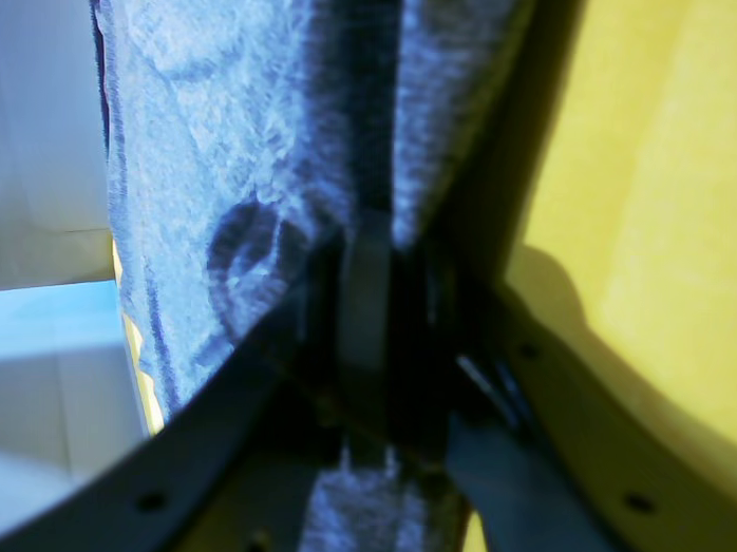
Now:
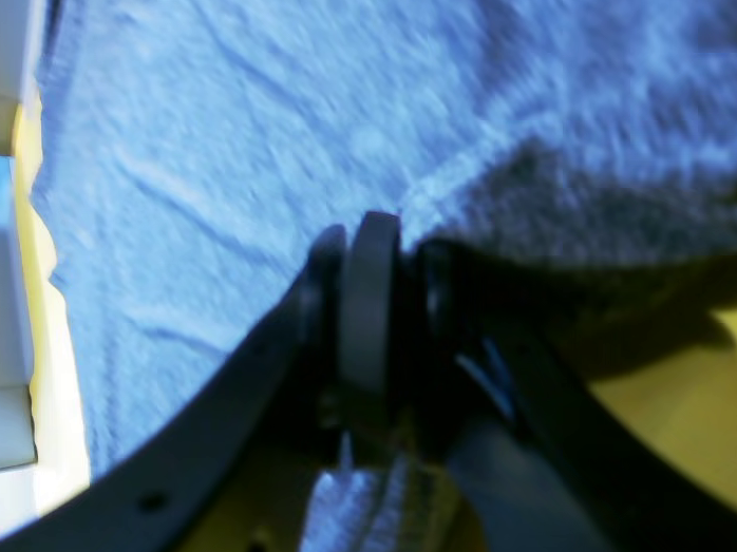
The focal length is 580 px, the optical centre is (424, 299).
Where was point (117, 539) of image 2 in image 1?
on the gripper
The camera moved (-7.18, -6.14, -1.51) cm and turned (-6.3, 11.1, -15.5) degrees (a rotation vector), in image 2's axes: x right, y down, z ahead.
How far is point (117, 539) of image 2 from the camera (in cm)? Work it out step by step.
Match in image 1: it moves with the camera, so can't triangulate
Depth by eye ≈ 5.3 cm
